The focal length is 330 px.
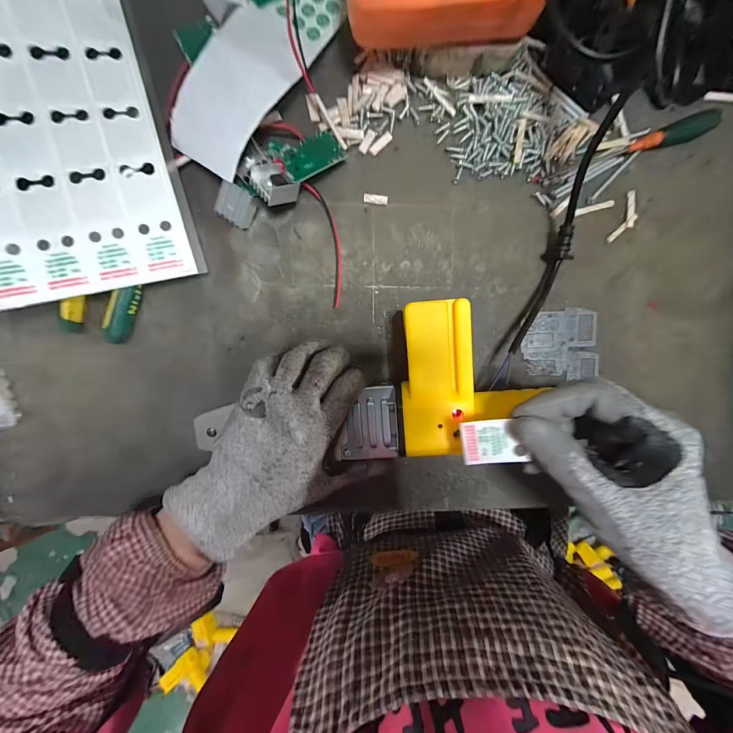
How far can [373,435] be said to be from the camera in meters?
0.255

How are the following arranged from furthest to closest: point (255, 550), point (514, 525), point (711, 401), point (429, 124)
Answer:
point (255, 550), point (514, 525), point (711, 401), point (429, 124)

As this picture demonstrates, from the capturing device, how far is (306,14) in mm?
241

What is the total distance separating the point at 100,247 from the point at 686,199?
0.471m

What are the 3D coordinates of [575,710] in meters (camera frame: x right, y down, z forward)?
(0.113, 0.186, 0.176)

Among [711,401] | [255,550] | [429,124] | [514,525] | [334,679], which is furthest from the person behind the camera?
[255,550]

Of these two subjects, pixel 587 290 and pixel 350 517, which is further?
pixel 350 517

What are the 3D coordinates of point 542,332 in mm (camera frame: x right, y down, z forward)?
(154, -30, 285)

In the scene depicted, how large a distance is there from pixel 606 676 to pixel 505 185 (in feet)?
1.135

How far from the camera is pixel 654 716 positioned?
0.602 ft

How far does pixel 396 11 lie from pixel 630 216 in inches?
9.40

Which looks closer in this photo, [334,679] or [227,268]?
[334,679]

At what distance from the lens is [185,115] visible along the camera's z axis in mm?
234

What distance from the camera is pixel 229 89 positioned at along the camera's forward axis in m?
0.229

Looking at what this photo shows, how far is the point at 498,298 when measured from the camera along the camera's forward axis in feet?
0.931

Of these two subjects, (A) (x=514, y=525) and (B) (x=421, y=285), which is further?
(A) (x=514, y=525)

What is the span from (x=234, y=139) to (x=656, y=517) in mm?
344

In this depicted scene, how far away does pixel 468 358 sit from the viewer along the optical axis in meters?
0.229

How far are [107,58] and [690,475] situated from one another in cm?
44.8

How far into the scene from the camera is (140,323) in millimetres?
268

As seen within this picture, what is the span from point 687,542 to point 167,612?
31.4 centimetres

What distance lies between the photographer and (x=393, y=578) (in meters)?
0.270

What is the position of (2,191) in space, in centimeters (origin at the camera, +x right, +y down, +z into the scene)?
(-24.3, -11.7, 21.8)
